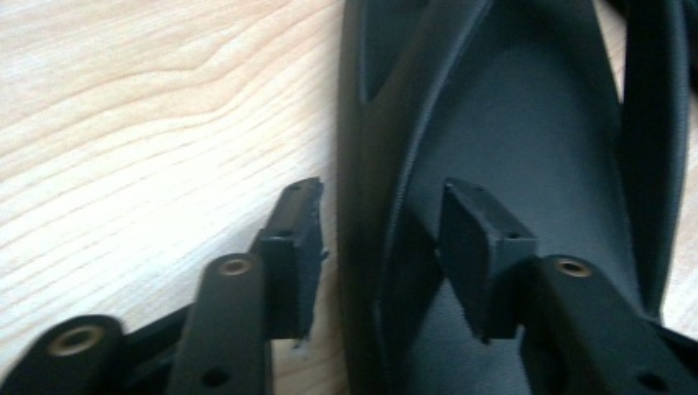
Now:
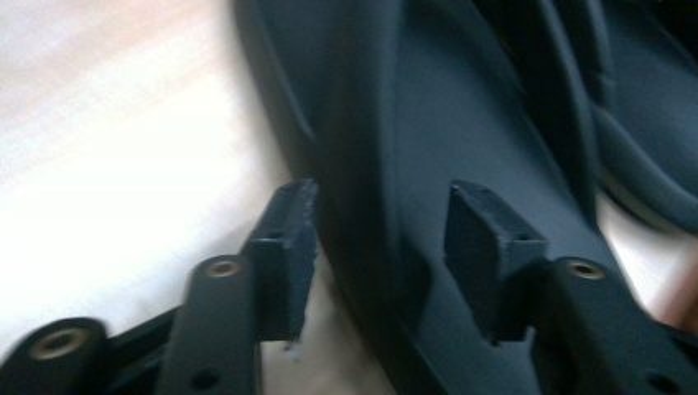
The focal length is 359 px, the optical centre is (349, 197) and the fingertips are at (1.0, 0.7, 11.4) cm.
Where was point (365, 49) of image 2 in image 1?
[565, 36]
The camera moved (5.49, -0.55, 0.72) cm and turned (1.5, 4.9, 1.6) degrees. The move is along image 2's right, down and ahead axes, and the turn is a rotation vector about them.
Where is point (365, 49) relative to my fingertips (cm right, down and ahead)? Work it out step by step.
Same point in image 1: (565, 36)
Lens distortion: small
Without the rotation = (565, 36) rotated by (-1.5, -4.9, -1.6) degrees = (519, 49)
Parallax in x = 519 − 365 = 154 px
Pixels from centre = 519 − 349 = 170 px
Depth = (focal length × move right − pixels from centre × move ahead) / parallax = (359 × 5.49 − 170 × 0.72) / 154 = (1970.91 − 122.4) / 154 = 1848.51 / 154 = 12.0 cm
Right of the camera = (x − centre x) × depth / focal length = (365 − 349) × 12.0 / 359 = 0.5 cm
Down from the camera = (y − centre y) × depth / focal length = (49 − 197) × 12.0 / 359 = -4.9 cm
Offset = (right, down, depth) − fingertips = (0.5, -4.9, 12.0) − (1.0, 0.7, 11.4) = (-0.5, -5.6, 0.6) cm
Between the fingers? no
